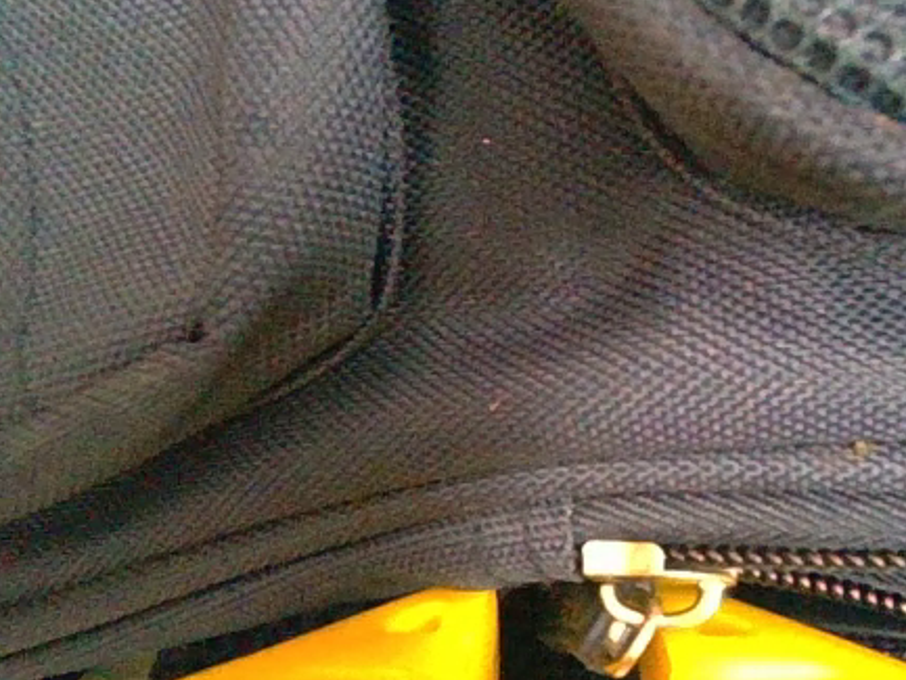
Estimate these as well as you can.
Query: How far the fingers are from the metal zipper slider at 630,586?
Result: About 1.9 centimeters.
